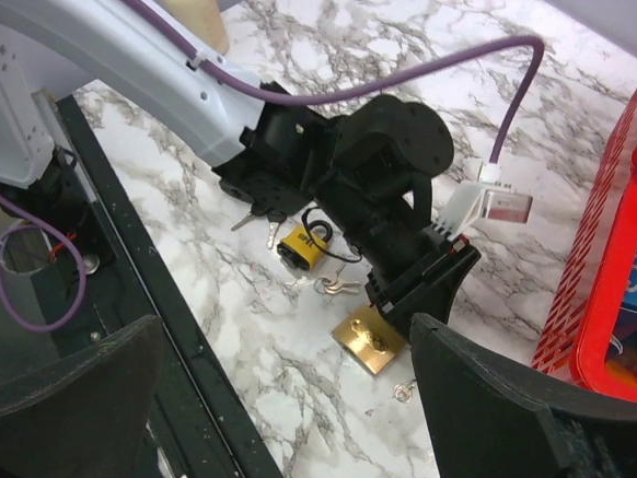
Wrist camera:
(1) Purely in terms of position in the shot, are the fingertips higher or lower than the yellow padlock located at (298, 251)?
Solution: lower
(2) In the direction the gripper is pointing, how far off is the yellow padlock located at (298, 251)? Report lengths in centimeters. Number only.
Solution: 25.6
